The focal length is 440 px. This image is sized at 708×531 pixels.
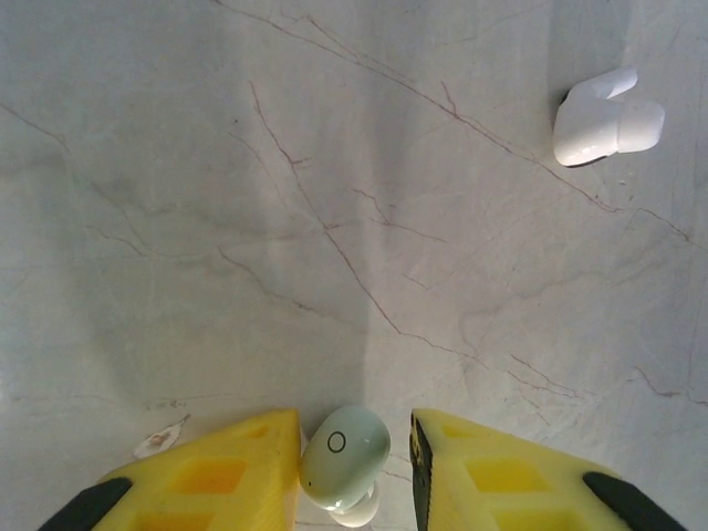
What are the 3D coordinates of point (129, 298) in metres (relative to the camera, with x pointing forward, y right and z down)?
(0.077, -0.039, 0.006)

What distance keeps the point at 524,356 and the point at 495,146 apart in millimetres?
57

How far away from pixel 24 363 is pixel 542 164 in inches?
4.64

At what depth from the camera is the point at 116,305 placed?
0.252 feet

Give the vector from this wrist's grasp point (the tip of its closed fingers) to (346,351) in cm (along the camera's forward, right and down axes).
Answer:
(0.3, -0.2, -1.6)

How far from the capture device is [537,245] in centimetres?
11.3

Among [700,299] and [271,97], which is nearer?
[271,97]

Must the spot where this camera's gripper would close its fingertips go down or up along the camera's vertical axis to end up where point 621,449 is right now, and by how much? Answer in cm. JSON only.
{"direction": "down", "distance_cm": 2.5}

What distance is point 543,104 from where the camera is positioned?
0.349ft

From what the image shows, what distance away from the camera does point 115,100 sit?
72 millimetres

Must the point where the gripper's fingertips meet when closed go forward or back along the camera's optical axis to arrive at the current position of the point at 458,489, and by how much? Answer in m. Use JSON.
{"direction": "back", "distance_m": 0.033}

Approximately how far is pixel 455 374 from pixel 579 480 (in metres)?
0.048

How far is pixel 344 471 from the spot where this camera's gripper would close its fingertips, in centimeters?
0.9

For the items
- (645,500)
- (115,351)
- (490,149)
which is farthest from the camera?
(490,149)

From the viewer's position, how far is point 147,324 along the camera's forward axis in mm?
79

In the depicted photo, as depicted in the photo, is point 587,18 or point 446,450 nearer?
point 446,450

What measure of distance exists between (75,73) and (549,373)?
129 millimetres

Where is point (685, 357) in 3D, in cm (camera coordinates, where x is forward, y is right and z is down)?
(14.8, 11.6, 3.1)

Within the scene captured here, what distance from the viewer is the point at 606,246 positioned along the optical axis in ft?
0.405

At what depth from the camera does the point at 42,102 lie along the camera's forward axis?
2.67 inches

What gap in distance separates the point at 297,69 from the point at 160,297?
0.050 metres

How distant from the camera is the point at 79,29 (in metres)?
0.068

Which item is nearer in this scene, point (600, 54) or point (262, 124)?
point (262, 124)

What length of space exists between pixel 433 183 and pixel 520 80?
0.111ft

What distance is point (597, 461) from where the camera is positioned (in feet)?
0.454

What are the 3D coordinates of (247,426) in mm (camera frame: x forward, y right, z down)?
(81, -19, 30)

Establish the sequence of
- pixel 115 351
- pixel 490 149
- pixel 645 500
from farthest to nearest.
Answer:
pixel 490 149, pixel 115 351, pixel 645 500
